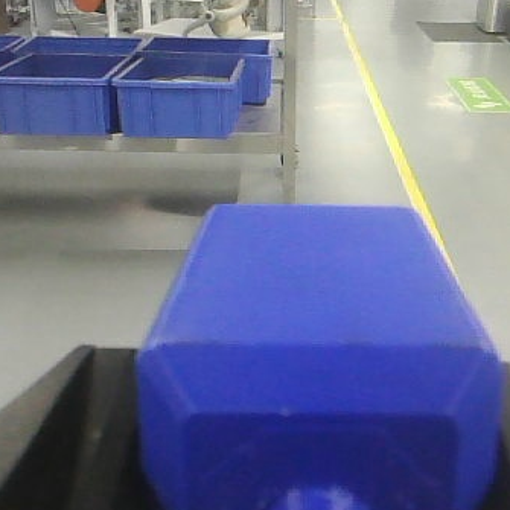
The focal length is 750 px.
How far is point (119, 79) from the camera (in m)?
2.24
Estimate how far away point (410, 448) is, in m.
0.08
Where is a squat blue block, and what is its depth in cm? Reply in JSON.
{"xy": [314, 309], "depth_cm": 9.3}
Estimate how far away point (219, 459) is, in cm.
8.2
